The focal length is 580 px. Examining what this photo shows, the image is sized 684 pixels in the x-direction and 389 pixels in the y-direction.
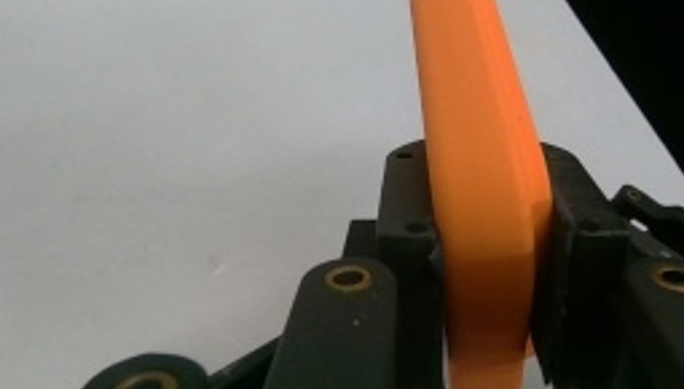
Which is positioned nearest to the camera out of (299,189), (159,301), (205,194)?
(159,301)

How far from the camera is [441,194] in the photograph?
84 millimetres

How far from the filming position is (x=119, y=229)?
0.209 meters

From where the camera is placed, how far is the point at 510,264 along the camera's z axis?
0.079 meters

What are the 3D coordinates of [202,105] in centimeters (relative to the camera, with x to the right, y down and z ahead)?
(-5.6, -3.6, 24.7)

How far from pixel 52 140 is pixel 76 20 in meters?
0.054

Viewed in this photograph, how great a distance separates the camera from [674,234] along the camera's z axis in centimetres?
19.2

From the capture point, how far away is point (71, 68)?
8.85 inches

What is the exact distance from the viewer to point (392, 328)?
0.215 ft

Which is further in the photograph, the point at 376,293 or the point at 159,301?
the point at 159,301

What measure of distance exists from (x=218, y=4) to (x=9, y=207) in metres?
0.131

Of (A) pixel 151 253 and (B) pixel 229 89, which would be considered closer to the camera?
(A) pixel 151 253

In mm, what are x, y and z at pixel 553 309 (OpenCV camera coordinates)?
(30, 16, 79)

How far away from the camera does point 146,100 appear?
235mm

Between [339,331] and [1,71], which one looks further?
[1,71]

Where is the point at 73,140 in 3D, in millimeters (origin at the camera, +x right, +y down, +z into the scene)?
(-91, -19, 213)

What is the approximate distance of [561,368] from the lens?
8.0cm

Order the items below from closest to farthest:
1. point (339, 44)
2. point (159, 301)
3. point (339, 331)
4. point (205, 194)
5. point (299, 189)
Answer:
point (339, 331), point (159, 301), point (205, 194), point (299, 189), point (339, 44)

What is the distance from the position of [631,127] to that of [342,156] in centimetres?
29.4

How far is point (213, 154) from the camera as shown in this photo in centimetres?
23.9

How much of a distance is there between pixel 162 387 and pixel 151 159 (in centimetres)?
17.3

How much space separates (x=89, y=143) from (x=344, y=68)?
13.2 cm
